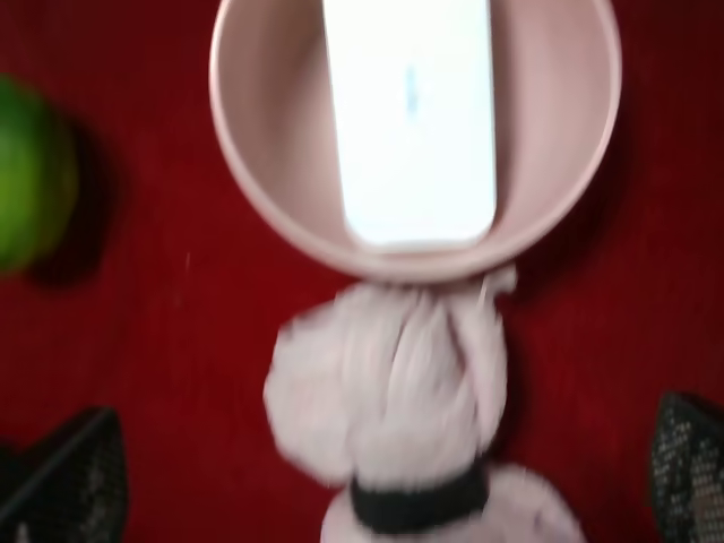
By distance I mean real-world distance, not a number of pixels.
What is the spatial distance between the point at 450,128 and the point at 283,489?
7.58 inches

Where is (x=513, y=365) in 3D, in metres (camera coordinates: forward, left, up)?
(0.332, -0.072, -0.045)

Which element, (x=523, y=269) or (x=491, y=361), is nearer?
(x=491, y=361)

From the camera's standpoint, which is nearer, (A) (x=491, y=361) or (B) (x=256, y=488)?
(A) (x=491, y=361)

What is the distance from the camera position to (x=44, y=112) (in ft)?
0.95

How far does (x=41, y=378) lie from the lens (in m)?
0.34

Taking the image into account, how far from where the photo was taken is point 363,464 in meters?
0.26

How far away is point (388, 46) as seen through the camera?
0.26m

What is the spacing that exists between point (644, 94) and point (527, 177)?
0.276 feet

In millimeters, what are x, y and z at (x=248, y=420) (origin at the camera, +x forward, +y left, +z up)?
(336, 56, -72)

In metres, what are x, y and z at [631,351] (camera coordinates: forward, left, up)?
(0.331, -0.127, -0.038)

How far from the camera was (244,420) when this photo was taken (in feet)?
1.10

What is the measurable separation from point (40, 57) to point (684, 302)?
0.32 meters

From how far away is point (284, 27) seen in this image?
289 mm

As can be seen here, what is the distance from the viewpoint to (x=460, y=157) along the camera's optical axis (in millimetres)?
264

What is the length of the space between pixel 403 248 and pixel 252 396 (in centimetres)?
11.9

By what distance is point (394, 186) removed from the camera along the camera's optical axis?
26.6cm

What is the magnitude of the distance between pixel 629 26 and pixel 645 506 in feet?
0.74

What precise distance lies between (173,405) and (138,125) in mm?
135

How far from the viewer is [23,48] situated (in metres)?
0.32
